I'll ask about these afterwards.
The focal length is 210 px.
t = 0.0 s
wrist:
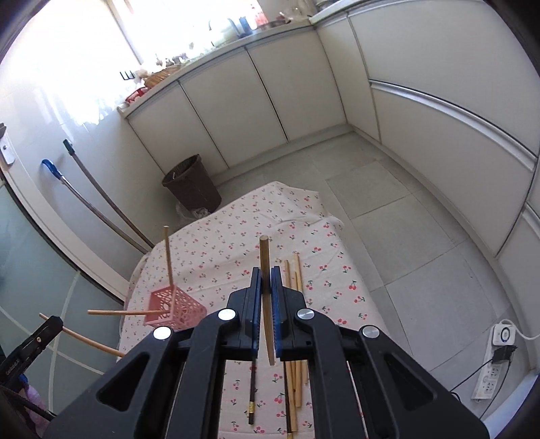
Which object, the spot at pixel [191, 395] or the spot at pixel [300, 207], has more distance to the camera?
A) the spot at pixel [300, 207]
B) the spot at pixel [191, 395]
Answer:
A
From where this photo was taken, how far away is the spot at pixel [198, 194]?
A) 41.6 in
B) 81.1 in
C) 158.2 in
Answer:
A
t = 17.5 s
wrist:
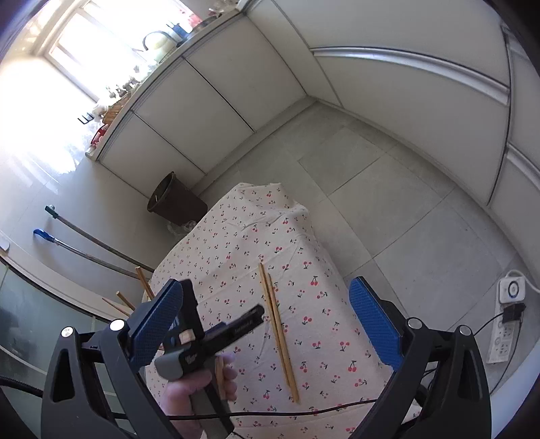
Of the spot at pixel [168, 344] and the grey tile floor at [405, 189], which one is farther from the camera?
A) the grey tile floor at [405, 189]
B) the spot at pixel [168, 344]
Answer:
A
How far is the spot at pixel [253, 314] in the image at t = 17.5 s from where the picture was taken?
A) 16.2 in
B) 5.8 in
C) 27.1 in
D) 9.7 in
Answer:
D
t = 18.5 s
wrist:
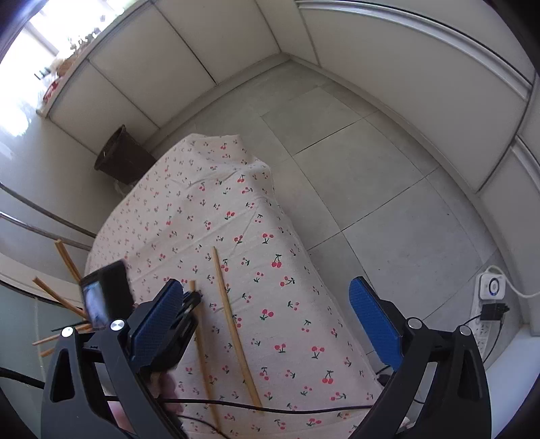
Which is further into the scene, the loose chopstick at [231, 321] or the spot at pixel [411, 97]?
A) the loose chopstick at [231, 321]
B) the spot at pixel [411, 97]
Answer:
B
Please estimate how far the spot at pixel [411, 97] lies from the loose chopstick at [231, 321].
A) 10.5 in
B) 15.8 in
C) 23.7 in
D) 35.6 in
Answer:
C
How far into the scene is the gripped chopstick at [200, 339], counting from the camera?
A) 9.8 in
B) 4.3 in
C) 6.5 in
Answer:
A
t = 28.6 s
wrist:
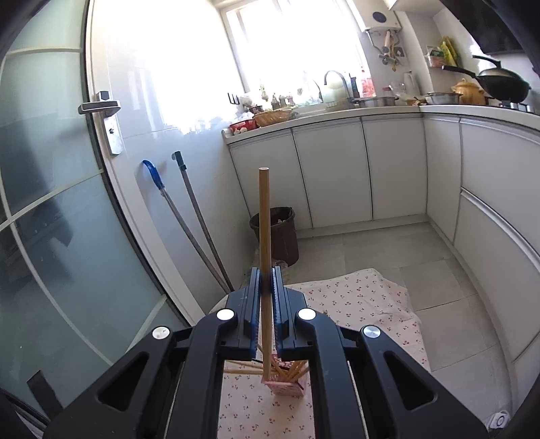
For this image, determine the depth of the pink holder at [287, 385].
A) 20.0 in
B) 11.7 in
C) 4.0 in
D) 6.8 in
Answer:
B
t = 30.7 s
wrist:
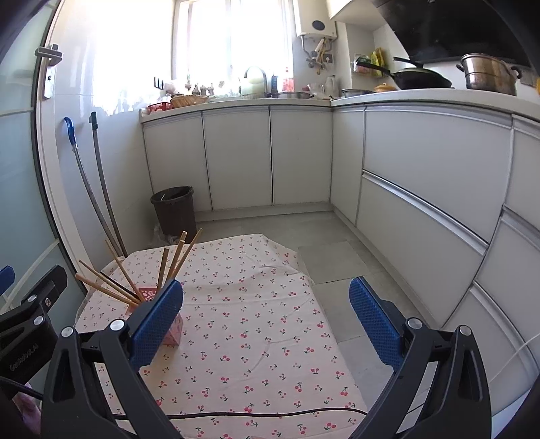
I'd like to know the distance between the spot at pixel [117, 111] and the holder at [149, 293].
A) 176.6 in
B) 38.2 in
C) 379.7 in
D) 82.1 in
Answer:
B
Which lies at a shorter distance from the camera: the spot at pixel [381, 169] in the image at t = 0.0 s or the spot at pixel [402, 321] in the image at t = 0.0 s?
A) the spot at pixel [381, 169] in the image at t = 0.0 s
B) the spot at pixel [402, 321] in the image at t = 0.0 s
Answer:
B
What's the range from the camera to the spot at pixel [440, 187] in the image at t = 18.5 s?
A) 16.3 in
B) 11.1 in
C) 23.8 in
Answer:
A
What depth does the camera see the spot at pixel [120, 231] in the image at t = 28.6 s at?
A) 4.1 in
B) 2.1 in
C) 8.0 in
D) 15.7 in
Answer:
D
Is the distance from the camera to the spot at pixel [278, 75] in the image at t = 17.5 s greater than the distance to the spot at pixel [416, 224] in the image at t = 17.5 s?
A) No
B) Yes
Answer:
B
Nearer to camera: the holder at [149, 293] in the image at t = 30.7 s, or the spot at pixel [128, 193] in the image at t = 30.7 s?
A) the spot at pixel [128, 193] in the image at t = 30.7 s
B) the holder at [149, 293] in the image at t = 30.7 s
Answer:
B
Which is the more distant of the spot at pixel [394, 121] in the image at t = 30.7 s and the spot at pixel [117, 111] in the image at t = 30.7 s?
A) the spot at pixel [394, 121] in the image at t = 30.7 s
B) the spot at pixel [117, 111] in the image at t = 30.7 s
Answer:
B
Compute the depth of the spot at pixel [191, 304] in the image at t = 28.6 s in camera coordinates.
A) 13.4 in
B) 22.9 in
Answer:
B
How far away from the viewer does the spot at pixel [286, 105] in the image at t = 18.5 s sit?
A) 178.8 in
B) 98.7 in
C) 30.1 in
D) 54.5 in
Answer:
C
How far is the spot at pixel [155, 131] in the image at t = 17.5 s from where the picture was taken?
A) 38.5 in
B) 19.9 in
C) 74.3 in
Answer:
A
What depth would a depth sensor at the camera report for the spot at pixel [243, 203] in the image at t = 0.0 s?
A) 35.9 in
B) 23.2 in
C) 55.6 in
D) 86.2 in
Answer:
B
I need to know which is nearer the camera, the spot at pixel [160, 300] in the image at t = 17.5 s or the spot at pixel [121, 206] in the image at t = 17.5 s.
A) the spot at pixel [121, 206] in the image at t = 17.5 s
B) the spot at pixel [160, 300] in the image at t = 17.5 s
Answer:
B
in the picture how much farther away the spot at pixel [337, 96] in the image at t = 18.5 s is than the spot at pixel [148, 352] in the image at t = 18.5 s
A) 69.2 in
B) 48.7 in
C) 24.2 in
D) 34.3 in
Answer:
C
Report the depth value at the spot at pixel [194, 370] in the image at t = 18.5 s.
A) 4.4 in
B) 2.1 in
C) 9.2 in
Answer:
C
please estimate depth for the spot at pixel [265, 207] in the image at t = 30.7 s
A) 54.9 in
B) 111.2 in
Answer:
A
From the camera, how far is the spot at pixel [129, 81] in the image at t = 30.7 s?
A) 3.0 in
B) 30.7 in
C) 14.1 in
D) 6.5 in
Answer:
B
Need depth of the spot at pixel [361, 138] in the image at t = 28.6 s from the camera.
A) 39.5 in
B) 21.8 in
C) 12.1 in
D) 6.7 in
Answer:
A
